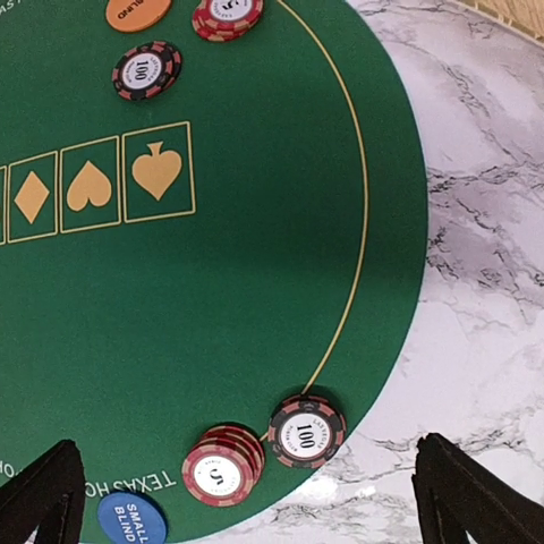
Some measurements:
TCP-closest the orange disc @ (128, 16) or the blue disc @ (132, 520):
the blue disc
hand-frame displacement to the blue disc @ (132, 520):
left 2.9 inches, down 5.8 inches, forward 2.2 inches
